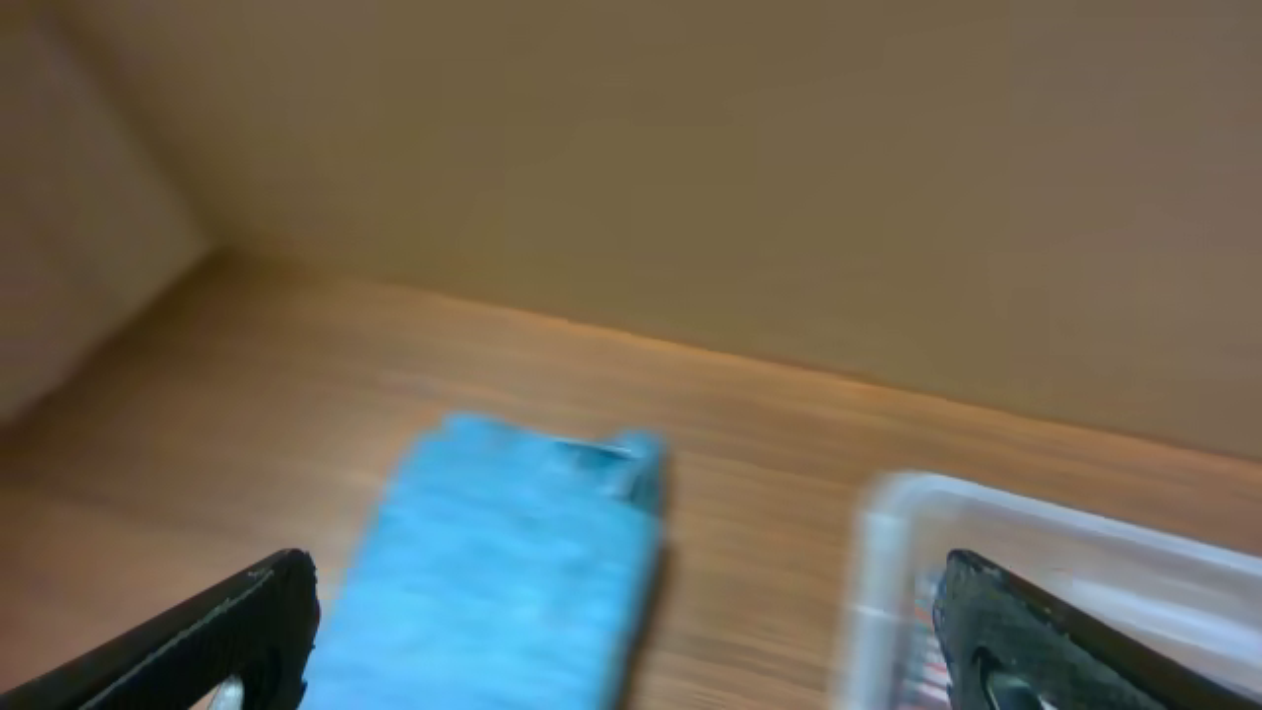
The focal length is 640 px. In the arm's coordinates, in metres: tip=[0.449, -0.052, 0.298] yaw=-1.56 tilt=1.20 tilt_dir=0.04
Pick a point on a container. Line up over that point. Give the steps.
Container: at (1164, 584)
Where the gripper would land: below the picture
Offset right in the picture ≈ 0.213 m
Offset up in the picture ≈ 0.070 m
Picture right, in the arm's axes = (cos(yaw), sin(yaw)) = (cos(-1.56), sin(-1.56)) = (0.011, -1.000)
Picture up, in the arm's axes = (-sin(yaw), cos(yaw)) = (1.000, 0.011)
Move = offset right × picture right + offset up × picture up = 0.213 × (0.011, -1.000) + 0.070 × (1.000, 0.011) = (0.072, -0.212) m
Goal = tip + move = (0.449, -0.052) + (0.072, -0.212) = (0.521, -0.264) m
Distance to move = √(0.072² + (-0.212)²) = 0.224 m
Lined up before the move (within 0.02 m)? 0.224 ≥ 0.02, so no
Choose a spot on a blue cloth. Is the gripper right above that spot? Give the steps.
Blue cloth: at (488, 608)
Where the gripper would land: below the picture
Offset right in the picture ≈ -0.096 m
Offset up in the picture ≈ 0.099 m
Picture right, in the arm's axes = (cos(yaw), sin(yaw)) = (cos(-1.56), sin(-1.56)) = (0.011, -1.000)
Picture up, in the arm's axes = (-sin(yaw), cos(yaw)) = (1.000, 0.011)
Move = offset right × picture right + offset up × picture up = -0.096 × (0.011, -1.000) + 0.099 × (1.000, 0.011) = (0.098, 0.097) m
Goal = tip + move = (0.449, -0.052) + (0.098, 0.097) = (0.547, 0.045) m
Distance to move = √(0.098² + 0.097²) = 0.138 m
Lined up (within 0.02 m)? 0.138 ≥ 0.02, so no
